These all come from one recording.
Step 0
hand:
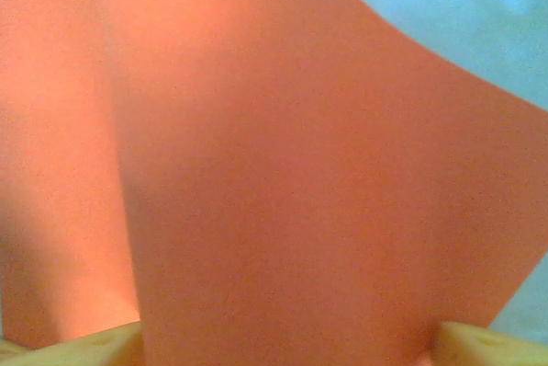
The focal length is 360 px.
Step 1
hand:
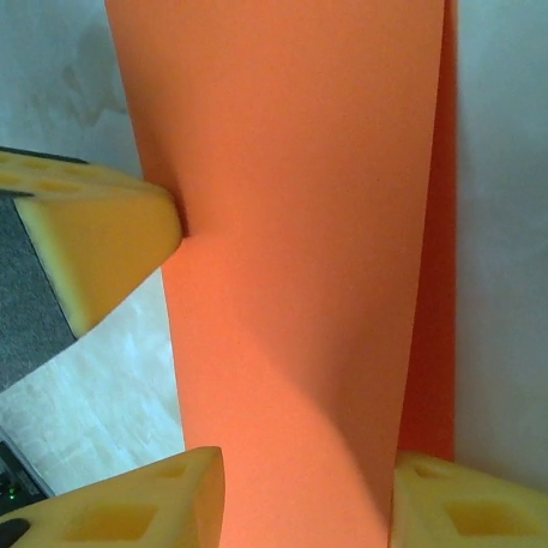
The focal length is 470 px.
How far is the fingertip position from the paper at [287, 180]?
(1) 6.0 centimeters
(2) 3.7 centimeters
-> (1)
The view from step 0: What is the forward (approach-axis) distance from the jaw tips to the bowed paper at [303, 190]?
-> 1.4 centimeters
